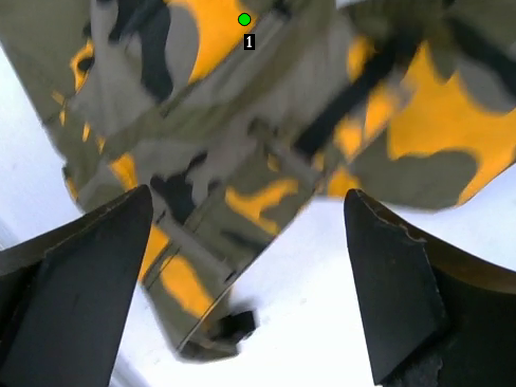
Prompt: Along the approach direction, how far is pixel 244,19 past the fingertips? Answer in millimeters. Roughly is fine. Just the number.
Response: 142

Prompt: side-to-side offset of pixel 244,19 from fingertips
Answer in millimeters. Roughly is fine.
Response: 7 left

